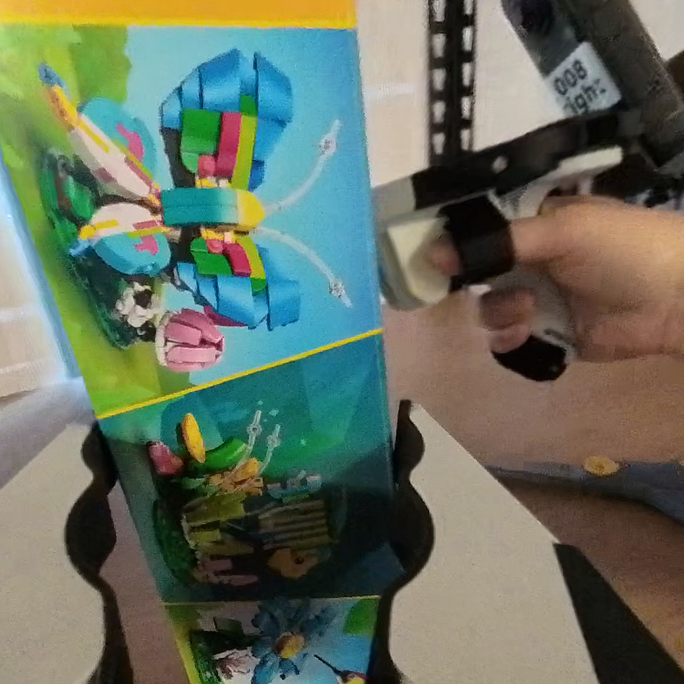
lens-to-surface at (339, 196) distance: 10.5 cm
the surface at (55, 124) camera range: 9.5 cm
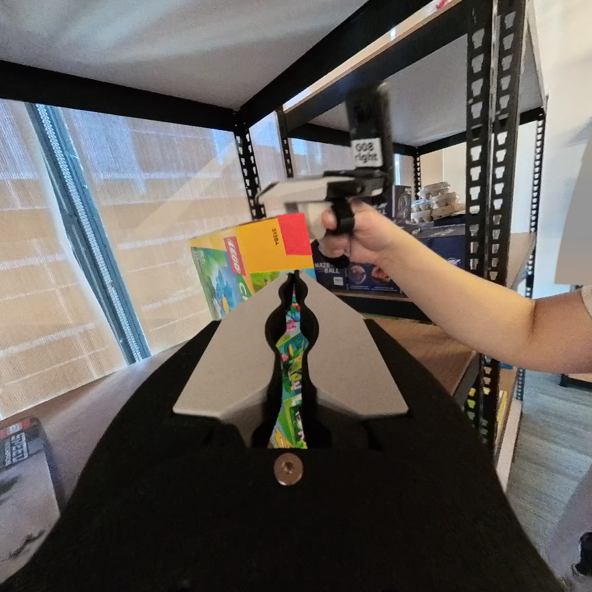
lens-to-surface at (427, 11) distance: 49.5 cm
the surface at (466, 367) camera range: 38.9 cm
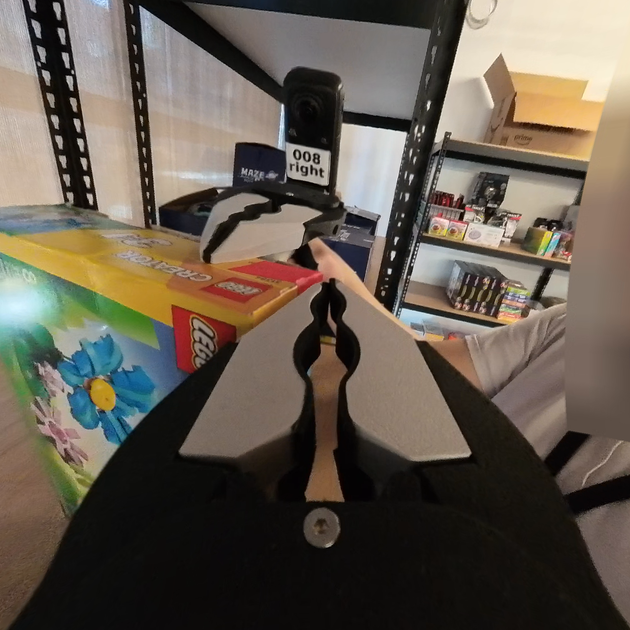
lens-to-surface at (351, 174) distance: 268.1 cm
the surface at (304, 347) camera range: 10.1 cm
